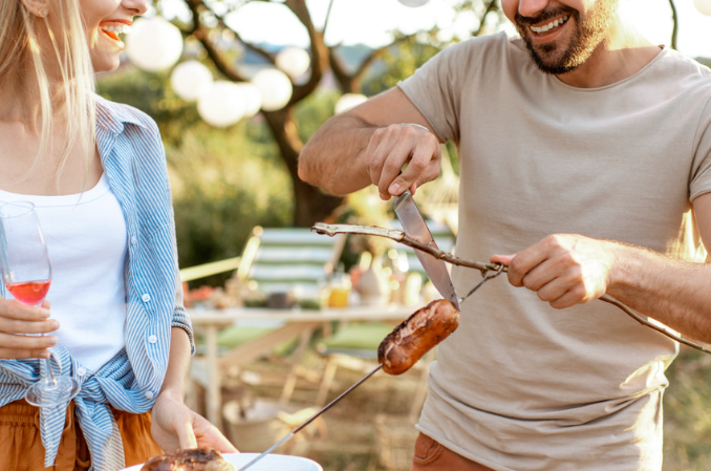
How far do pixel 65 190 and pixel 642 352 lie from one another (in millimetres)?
1362

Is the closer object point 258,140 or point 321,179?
point 321,179

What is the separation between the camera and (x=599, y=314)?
7.08ft

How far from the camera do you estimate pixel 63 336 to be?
1.92 metres

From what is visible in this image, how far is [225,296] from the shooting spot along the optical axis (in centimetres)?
681

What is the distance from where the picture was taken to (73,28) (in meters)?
1.95

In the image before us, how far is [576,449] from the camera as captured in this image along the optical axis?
2.10 metres

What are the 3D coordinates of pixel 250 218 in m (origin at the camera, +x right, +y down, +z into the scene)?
(-1.52, -0.24, 13.11)

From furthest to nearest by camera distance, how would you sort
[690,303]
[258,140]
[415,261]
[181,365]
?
[258,140]
[415,261]
[181,365]
[690,303]

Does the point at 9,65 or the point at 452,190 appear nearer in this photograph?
the point at 9,65

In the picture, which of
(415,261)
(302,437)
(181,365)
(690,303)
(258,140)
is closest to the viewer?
(690,303)

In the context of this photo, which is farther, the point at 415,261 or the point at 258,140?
the point at 258,140

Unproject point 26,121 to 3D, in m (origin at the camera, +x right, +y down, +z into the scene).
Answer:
(-0.75, -0.26, 2.04)

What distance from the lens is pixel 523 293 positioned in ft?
7.19

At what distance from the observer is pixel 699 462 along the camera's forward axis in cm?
612

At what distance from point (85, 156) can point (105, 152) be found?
0.17 ft

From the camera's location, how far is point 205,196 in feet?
44.1

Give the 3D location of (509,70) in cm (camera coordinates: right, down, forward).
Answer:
(39, -42, 233)

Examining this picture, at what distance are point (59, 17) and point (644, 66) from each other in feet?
4.50

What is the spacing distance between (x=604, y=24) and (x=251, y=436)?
4.51m

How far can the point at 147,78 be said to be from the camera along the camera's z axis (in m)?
22.6

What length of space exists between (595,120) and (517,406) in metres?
0.69

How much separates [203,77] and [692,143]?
7720mm
